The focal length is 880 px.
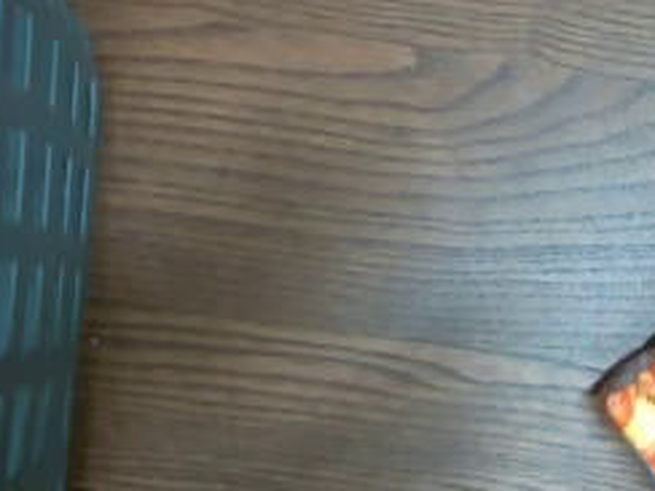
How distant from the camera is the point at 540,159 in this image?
14.09 inches

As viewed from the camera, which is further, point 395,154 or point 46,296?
point 395,154

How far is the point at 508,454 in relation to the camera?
13.83 inches

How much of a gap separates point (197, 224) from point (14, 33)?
0.127 meters

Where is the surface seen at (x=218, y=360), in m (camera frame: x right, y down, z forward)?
(-0.042, 0.047, 0.367)

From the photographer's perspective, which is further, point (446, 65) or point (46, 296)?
point (446, 65)

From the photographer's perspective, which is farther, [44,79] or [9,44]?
[44,79]

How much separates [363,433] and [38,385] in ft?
0.409

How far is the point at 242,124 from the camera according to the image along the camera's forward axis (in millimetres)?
373

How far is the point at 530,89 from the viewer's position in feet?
1.183

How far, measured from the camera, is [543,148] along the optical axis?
358mm

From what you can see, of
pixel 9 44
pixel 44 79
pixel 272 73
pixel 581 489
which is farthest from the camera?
pixel 272 73

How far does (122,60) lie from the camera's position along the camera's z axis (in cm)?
38.0

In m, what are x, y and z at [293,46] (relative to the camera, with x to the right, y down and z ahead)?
(-0.012, -0.083, 0.373)

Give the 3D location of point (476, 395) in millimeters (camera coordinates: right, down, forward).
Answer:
(62, 62, 354)

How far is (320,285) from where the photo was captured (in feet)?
1.195

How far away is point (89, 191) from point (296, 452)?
0.129 m

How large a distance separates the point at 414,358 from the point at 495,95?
0.377 feet

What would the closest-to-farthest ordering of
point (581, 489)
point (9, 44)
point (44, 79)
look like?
1. point (9, 44)
2. point (44, 79)
3. point (581, 489)

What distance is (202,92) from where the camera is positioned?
0.375 m

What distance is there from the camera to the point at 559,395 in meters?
0.350

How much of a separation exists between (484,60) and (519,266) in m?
0.089

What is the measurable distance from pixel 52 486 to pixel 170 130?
0.144 metres
